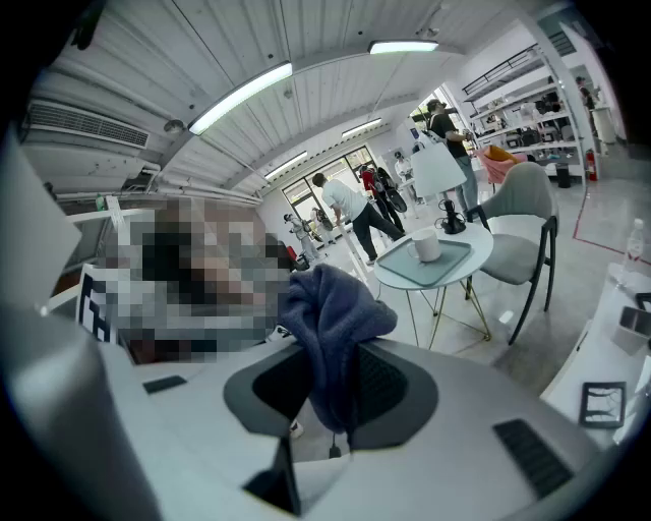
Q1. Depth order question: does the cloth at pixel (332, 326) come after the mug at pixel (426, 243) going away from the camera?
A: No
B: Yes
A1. A

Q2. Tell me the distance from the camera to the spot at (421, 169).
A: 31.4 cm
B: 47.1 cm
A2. B

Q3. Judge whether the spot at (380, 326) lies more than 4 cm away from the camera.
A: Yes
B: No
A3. A

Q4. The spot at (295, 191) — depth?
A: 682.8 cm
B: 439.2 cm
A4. B

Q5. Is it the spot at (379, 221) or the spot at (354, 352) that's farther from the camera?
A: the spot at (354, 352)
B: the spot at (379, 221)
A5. B

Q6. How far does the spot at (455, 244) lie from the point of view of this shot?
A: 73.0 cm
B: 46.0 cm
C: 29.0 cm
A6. B

